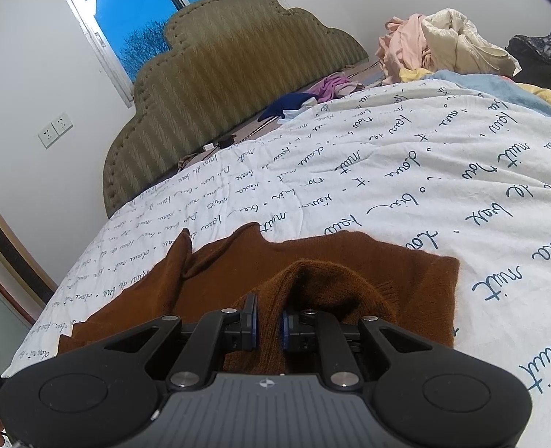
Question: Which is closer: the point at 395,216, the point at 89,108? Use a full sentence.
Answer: Between the point at 89,108 and the point at 395,216, the nearer to the camera turns out to be the point at 395,216.

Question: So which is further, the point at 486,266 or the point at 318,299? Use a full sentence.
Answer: Between the point at 486,266 and the point at 318,299, the one lying at greater depth is the point at 486,266.

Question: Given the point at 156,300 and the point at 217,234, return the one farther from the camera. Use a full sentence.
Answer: Out of the point at 156,300 and the point at 217,234, the one further from the camera is the point at 217,234.

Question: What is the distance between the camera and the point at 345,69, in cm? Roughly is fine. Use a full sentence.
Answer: Measured from the camera, the point at 345,69 is 165 centimetres away.

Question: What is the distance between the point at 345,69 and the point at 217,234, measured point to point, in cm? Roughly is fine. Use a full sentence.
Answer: Going straight from the point at 345,69 to the point at 217,234 covers 178 centimetres.

